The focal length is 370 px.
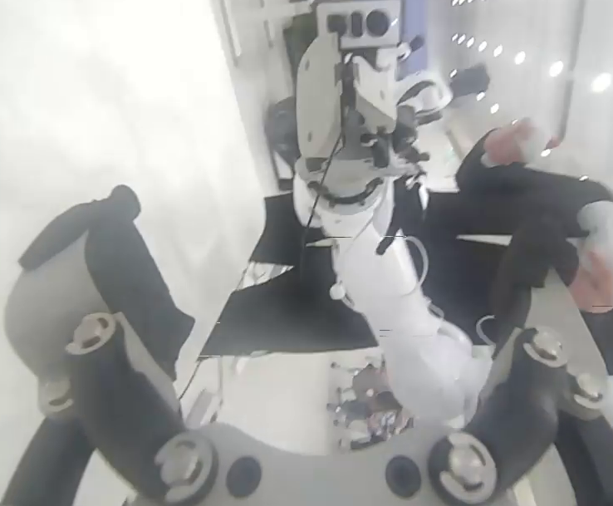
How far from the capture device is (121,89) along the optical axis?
34.2cm

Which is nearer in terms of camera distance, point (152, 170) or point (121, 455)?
point (121, 455)

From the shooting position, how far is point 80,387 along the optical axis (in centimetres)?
7.9

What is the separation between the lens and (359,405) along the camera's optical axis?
4.040 meters

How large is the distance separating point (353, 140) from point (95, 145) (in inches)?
9.07

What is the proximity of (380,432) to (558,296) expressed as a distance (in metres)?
4.394

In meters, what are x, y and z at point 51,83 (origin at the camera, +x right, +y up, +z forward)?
(-0.187, 0.127, 0.275)

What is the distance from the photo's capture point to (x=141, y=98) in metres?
0.367

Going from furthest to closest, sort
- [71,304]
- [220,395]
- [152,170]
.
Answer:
1. [220,395]
2. [152,170]
3. [71,304]

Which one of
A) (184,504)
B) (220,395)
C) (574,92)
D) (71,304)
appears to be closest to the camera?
(184,504)

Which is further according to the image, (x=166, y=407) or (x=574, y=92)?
(x=574, y=92)

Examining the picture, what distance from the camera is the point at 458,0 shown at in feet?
17.112

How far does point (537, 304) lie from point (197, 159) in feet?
1.445

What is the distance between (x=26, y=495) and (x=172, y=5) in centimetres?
48.4

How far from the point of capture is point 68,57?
0.287m

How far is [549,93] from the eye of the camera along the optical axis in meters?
5.376

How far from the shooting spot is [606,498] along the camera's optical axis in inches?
2.68

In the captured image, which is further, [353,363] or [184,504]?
[353,363]

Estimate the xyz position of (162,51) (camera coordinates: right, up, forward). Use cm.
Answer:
(-15.6, 22.2, 39.5)

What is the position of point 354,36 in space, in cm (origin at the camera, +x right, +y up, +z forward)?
(3.6, 16.0, 25.3)

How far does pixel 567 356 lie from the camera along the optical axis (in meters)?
0.081

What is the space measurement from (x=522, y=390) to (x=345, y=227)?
27.9 cm

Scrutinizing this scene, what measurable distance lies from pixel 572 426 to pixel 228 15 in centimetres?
237.5
